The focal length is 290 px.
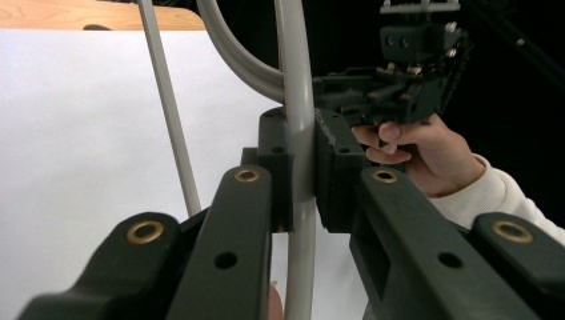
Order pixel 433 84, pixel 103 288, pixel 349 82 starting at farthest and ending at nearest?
pixel 349 82 → pixel 433 84 → pixel 103 288

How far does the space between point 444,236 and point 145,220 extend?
0.064 metres

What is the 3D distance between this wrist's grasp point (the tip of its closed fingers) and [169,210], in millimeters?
222

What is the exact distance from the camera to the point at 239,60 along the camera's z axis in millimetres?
131

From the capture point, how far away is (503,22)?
0.905m

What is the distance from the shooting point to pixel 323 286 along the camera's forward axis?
0.339 m

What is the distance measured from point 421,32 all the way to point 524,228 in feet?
0.712

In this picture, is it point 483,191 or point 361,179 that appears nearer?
point 361,179

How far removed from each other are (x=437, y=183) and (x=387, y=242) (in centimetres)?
28.3

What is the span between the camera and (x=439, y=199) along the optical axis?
0.310m

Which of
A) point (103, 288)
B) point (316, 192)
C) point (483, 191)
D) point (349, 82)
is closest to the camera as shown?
point (103, 288)

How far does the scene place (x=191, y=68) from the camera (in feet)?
1.541

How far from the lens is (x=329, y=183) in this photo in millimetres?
87

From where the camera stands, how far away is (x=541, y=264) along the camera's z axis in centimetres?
5.3

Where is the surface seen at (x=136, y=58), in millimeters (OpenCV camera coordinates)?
(-207, -145, 407)

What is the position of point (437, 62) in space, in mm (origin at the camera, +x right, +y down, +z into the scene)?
(133, -84, 246)

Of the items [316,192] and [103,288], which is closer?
[103,288]

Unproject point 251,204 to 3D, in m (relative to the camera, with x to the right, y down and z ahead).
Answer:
(-0.007, 0.010, 0.068)

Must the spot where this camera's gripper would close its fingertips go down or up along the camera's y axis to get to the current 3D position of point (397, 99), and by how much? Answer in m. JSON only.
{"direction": "up", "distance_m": 0.043}

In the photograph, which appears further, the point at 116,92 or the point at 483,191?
the point at 116,92

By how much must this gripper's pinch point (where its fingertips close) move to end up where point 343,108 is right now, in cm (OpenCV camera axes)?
(4.0, -3.3, 10.5)

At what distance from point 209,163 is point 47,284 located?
19.6 cm

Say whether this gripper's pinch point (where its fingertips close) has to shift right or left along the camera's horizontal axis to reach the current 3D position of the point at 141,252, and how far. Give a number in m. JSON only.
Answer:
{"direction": "left", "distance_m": 0.032}

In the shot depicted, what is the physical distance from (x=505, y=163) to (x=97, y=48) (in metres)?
1.221

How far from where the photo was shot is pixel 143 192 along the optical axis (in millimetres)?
283

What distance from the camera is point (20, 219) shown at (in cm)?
21.3

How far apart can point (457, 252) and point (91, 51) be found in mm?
442
